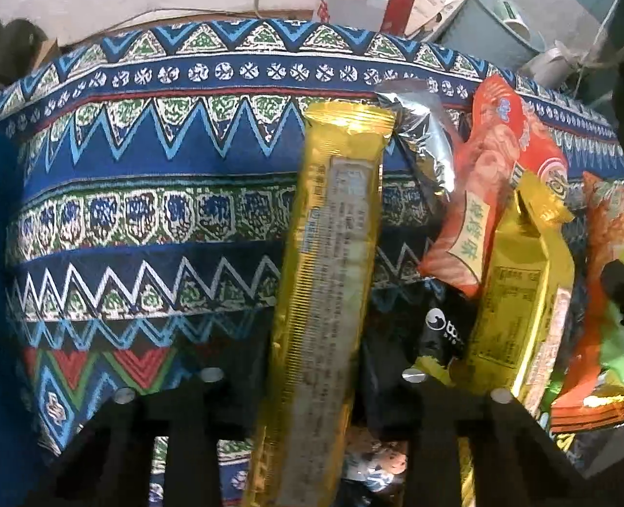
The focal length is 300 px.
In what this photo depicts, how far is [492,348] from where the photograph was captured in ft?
0.32

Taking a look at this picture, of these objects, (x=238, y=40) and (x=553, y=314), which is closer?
(x=553, y=314)

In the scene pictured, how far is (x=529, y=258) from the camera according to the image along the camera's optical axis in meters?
0.10

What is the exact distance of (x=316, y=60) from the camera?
0.470ft

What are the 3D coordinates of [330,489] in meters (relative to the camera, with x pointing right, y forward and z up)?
(0.006, 0.078, -0.081)

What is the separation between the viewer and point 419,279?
0.15 metres

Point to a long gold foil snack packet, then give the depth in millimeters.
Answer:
(322, 303), 94 millimeters

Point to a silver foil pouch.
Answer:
(418, 133)

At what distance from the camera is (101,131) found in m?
0.11

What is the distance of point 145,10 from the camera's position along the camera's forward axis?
457 mm

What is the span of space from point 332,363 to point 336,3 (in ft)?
1.96

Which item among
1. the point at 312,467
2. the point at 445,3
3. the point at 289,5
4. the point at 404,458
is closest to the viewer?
the point at 312,467

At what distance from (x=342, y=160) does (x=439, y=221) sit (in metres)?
0.08

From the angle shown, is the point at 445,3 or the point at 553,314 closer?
the point at 553,314

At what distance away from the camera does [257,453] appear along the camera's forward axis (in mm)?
85

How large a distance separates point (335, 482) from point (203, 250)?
10.6cm

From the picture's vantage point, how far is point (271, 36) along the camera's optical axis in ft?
0.44

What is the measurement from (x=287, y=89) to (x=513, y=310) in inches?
5.94

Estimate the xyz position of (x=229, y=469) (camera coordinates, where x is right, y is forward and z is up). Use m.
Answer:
(-0.038, 0.107, -0.100)
